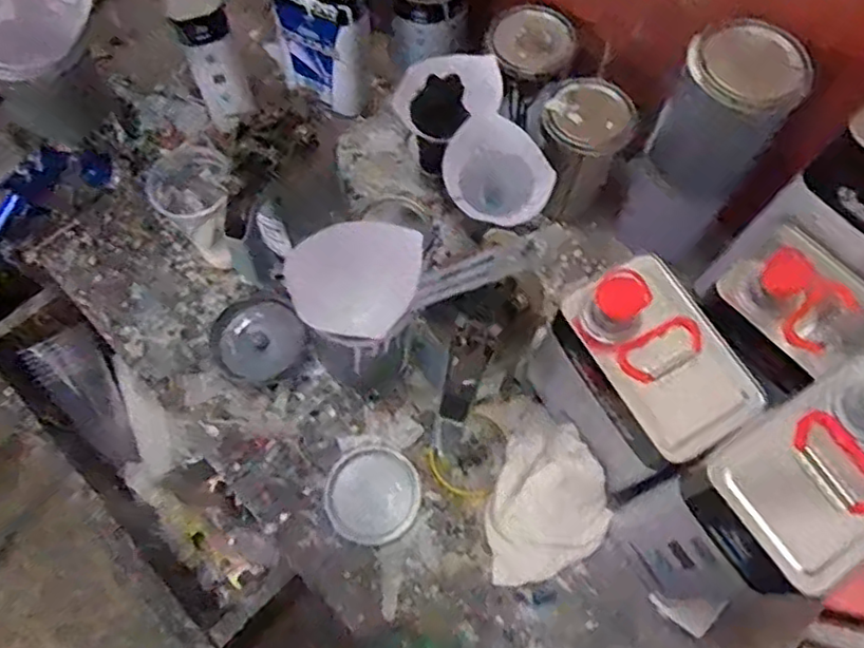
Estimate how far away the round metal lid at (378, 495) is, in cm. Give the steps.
Opposite edges: (372, 444), (372, 547)
Real span ≈ 10.5 cm
Apparent span = 547 - 444 = 103 px
Focal length ≈ 660 px
Depth = focal length * real span / apparent span = 660 * 10.5 / 103 = 67.3 cm
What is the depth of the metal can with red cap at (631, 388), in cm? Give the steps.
Opposite edges: (573, 290), (702, 455)
Real span ≈ 19.4 cm
Apparent span = sqrt((702 - 573)^2 + (455 - 290)^2) = 209 px
Depth = focal length * real span / apparent span = 660 * 19.4 / 209 = 61.3 cm
